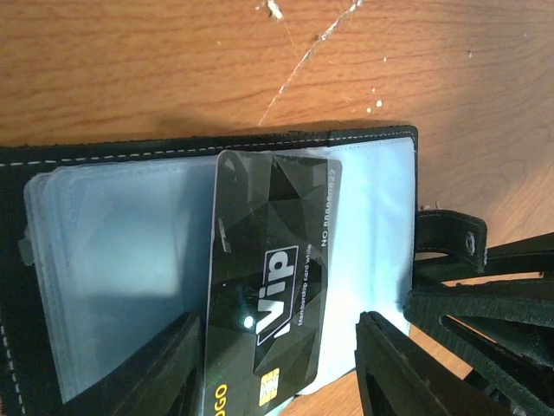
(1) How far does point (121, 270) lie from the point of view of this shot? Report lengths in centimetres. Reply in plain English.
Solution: Roughly 8 centimeters from the viewpoint.
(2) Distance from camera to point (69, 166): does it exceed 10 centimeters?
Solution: no
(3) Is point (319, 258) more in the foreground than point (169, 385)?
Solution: no
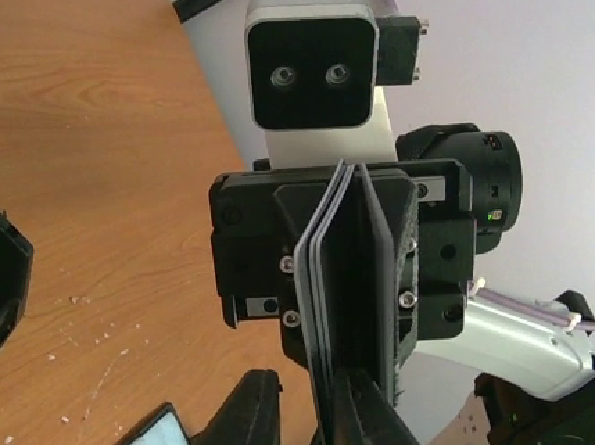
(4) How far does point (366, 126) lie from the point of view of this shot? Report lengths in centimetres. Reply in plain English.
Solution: Roughly 21 centimeters from the viewpoint.
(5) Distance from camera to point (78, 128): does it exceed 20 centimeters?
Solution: yes
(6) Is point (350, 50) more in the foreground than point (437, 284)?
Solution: yes
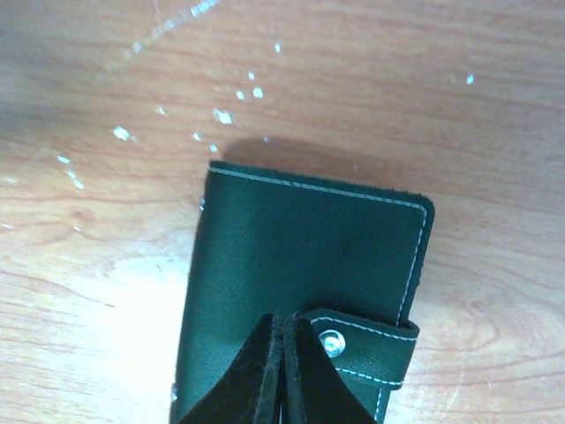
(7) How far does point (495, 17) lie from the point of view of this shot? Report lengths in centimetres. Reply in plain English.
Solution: Roughly 12 centimeters from the viewpoint.
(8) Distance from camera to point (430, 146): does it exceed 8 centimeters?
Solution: yes
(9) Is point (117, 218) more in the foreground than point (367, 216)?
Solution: no
